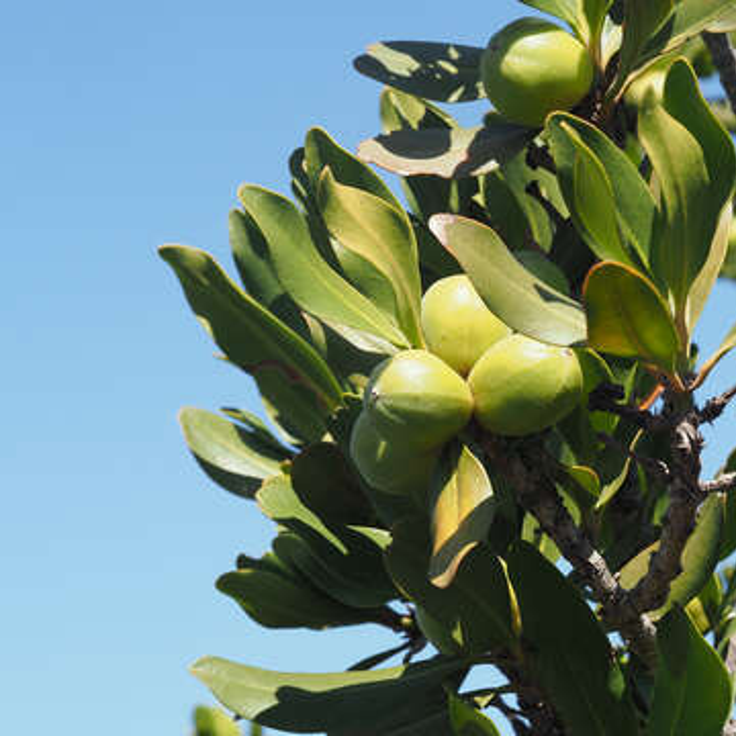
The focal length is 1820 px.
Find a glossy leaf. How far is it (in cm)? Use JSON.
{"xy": [677, 197], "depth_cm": 50.5}
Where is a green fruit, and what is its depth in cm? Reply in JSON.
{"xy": [524, 387], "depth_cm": 50.5}
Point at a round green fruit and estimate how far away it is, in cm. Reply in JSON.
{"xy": [534, 70], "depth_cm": 56.7}
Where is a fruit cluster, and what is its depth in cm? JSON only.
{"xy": [456, 389], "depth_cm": 50.9}
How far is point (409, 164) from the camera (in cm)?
57.2
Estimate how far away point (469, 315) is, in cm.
52.5
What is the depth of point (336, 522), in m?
0.597
